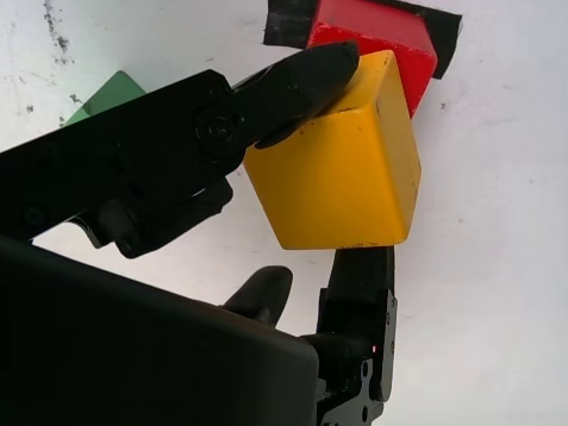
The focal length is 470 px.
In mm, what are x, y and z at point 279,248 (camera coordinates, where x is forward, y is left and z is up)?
(304, 3, -23)

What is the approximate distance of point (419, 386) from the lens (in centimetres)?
38.1

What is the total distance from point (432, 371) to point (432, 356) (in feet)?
0.067

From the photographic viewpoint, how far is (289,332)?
1.168 feet

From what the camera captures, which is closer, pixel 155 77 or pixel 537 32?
pixel 537 32

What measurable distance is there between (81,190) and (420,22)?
0.563ft

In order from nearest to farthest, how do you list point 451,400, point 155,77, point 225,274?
point 155,77 < point 225,274 < point 451,400

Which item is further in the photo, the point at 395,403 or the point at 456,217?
the point at 395,403

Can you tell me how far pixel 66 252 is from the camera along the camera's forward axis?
0.329 meters

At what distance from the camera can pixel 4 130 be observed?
10.78 inches

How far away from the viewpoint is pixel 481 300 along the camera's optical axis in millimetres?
312

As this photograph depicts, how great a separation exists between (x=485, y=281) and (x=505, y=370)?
0.102 metres

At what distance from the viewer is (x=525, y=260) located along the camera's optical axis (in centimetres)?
28.6

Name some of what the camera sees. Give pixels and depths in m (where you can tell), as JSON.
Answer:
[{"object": "yellow block", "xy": [339, 169]}, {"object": "red block", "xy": [381, 29], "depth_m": 0.179}]

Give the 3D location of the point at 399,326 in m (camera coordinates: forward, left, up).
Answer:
(0.338, -0.084, -0.083)

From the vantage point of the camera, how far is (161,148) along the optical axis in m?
0.085

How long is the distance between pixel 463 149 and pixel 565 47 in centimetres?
6.2

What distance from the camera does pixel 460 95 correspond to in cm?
22.9
